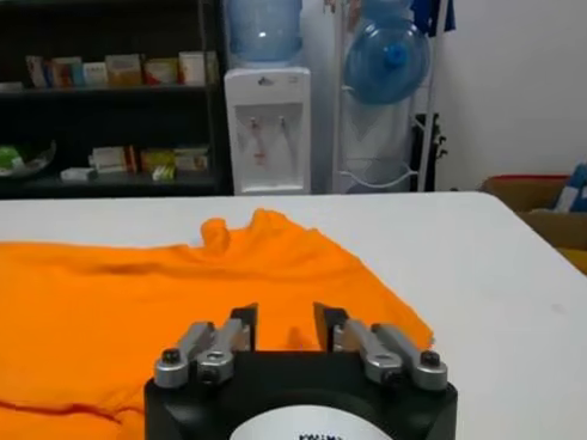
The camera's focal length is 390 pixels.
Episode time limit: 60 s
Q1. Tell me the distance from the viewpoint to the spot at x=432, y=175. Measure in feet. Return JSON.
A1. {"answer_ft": 5.7}

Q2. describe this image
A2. A robot gripper faces a white table with a crumpled orange cloth on it, with a water dispenser and shelves in the background.

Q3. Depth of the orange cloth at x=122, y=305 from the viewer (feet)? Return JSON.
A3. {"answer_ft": 1.2}

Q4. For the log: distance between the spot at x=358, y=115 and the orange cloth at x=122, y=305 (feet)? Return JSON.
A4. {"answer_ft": 5.1}

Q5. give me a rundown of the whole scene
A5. A black and grey gripper is at the bottom of the view, in front of a white table with an orange cloth spread over its left and middle. Behind the table are dark shelves with small boxes, a white water dispenser with a blue bottle on top, and a white rack holding another large blue bottle. A cardboard box sits at the right edge.

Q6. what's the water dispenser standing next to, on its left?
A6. It's next to a dark shelf unit holding boxes and packets.

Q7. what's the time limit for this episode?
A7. The episode time limit is 60 s.

